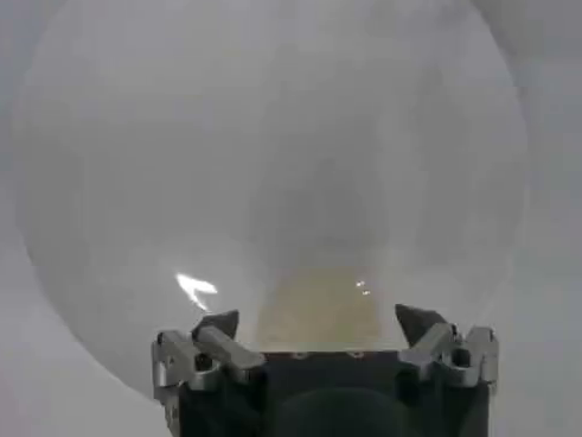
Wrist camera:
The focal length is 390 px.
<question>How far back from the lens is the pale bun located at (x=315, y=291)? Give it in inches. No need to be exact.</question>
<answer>About 11 in from the camera.</answer>
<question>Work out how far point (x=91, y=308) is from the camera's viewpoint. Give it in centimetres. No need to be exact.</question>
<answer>It's about 25 cm away.</answer>
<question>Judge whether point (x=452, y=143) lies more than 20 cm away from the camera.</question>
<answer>yep</answer>
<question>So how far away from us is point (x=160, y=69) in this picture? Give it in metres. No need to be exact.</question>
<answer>About 0.24 m.</answer>
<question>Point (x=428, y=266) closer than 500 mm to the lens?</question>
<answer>yep</answer>
